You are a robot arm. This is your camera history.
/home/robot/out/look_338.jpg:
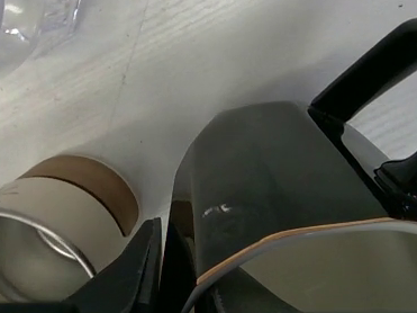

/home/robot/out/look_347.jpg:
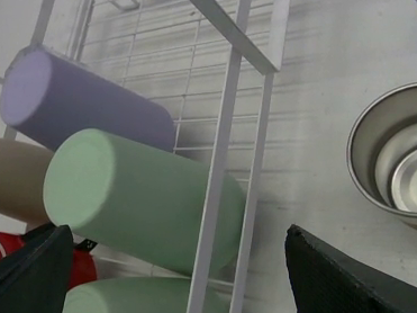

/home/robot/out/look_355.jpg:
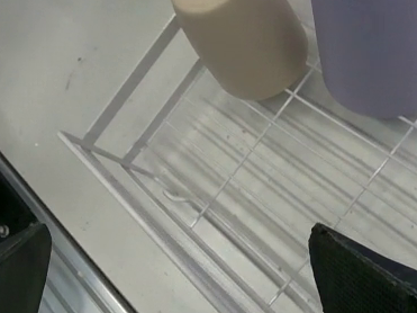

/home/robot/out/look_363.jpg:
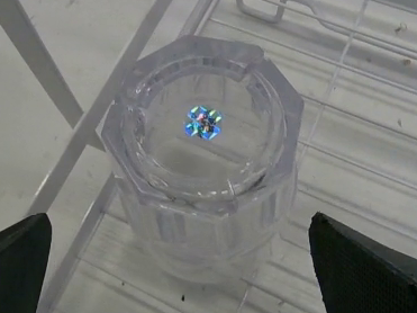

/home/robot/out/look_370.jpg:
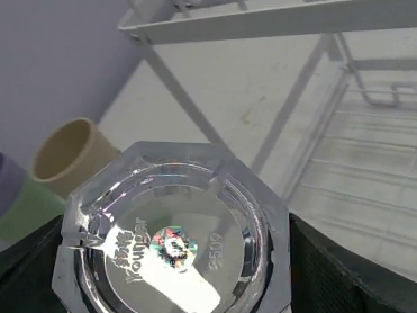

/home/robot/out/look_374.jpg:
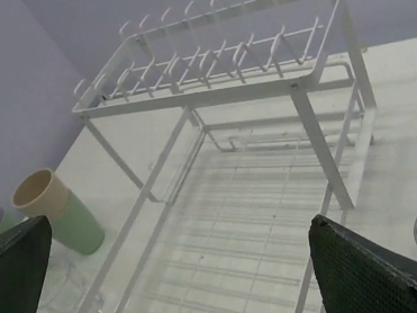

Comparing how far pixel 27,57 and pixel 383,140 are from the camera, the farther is pixel 27,57.
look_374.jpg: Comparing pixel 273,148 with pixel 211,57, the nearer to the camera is pixel 273,148.
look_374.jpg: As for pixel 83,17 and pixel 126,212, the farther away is pixel 83,17.
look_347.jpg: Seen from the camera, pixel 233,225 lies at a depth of 12 inches.
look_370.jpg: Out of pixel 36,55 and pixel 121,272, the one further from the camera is pixel 36,55.
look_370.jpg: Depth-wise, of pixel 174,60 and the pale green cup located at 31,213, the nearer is the pale green cup located at 31,213.
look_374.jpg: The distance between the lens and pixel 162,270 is 25 inches.
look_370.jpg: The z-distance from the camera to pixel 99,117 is 31 inches.
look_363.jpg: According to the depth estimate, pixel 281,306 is 10 inches from the camera.
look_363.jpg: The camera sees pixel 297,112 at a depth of 6 inches.
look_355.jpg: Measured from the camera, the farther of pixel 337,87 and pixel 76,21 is pixel 76,21.
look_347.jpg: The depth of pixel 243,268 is 12 inches.
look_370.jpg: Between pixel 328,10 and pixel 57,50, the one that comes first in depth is pixel 328,10.
